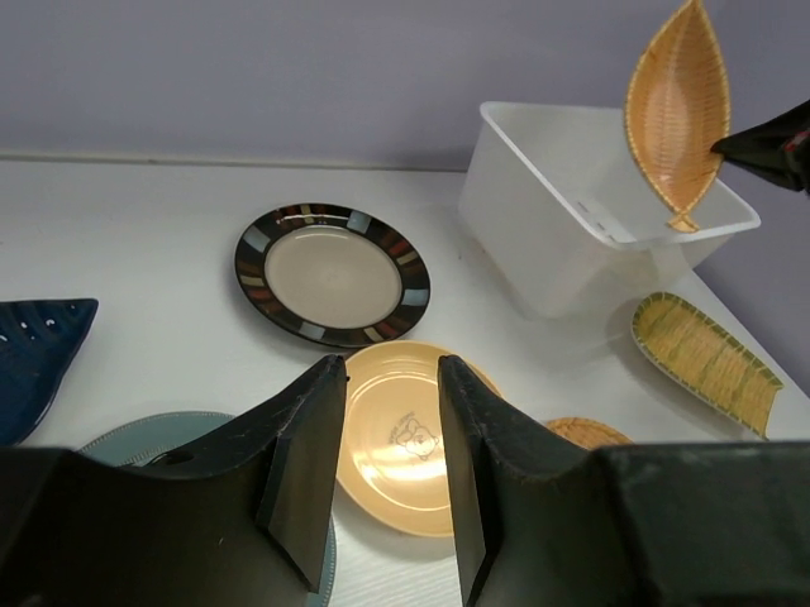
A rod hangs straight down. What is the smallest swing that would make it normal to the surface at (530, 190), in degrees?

81 deg

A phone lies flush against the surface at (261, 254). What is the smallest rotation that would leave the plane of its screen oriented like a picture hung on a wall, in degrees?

68 deg

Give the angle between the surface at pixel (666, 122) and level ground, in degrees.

33 deg

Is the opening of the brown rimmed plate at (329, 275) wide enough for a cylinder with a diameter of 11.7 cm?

Yes

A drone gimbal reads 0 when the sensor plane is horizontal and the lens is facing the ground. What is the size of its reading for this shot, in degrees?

45 deg

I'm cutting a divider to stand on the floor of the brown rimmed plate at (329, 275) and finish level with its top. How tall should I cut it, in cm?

1.6 cm

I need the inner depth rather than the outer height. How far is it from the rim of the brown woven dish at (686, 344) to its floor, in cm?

2.5 cm

